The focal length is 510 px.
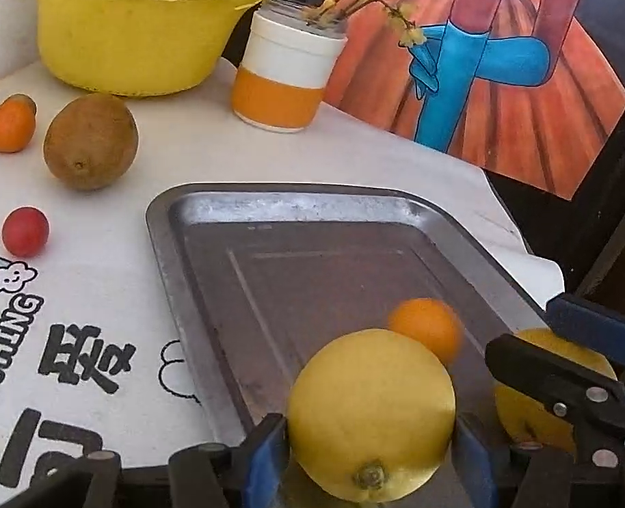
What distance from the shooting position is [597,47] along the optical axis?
2.364 feet

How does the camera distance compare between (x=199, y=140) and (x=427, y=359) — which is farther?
(x=199, y=140)

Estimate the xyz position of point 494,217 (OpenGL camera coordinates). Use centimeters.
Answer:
(16.1, 3.4, -43.2)

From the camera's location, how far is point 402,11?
34.8 centimetres

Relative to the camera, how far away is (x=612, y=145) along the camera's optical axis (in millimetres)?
825

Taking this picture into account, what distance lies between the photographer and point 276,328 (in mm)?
226

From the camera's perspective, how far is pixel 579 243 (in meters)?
0.950

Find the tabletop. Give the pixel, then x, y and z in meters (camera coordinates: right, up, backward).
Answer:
(107, 266), at (-0.097, -0.004, -0.226)

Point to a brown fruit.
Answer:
(91, 141)

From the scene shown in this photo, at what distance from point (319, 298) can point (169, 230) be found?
0.270ft

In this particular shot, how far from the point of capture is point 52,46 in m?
0.344

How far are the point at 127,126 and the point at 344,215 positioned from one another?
14.6 cm

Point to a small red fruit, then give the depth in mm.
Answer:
(24,232), 204 mm

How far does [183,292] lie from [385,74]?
647 mm

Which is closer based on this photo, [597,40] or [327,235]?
[327,235]

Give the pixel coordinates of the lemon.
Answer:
[371, 416]

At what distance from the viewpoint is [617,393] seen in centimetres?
12.8

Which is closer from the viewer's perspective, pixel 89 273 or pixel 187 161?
pixel 89 273

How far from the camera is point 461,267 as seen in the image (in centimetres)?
31.3

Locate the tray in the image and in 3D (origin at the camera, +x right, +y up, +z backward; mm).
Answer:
(298, 266), at (-7, -7, -271)

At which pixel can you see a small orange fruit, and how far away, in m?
(11, 124), 0.269 m

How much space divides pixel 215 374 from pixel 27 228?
11.4cm

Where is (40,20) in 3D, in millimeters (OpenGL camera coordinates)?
(-226, 194, -341)
